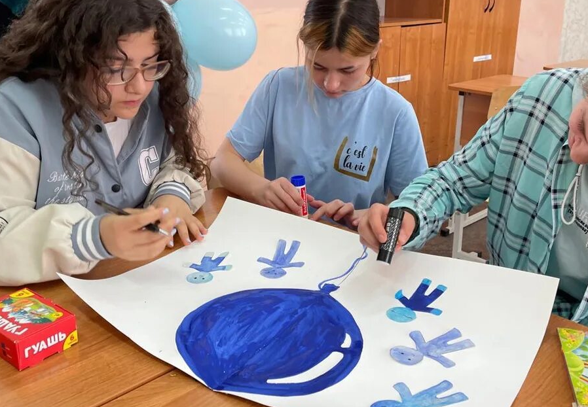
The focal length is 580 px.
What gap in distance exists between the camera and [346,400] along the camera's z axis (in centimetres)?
63

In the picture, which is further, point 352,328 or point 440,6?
point 440,6

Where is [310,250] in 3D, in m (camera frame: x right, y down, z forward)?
(0.03, 0.08, 0.96)

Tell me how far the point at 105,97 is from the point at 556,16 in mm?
4639

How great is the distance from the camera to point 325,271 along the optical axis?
898mm

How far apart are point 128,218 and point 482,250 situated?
91.2 inches

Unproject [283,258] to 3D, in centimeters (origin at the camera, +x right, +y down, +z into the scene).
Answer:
(-2, 9, 94)

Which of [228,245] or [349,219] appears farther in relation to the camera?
[349,219]

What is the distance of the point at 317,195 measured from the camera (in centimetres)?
145

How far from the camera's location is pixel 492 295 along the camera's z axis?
0.80 metres

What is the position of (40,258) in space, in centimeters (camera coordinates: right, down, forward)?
(-37, 8, 86)

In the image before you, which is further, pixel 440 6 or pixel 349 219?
pixel 440 6

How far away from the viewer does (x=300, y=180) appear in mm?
1139

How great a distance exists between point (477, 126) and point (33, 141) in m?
2.30

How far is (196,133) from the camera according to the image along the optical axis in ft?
4.21

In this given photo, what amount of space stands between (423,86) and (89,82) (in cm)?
282

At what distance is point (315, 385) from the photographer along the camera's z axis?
66cm

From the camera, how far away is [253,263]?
3.06 feet

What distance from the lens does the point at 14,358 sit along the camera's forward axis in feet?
2.30

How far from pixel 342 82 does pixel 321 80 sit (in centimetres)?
5

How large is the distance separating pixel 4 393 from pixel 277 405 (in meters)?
0.31

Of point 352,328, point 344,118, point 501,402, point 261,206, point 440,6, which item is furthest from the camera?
point 440,6

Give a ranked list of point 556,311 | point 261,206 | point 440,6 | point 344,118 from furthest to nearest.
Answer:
point 440,6, point 344,118, point 261,206, point 556,311
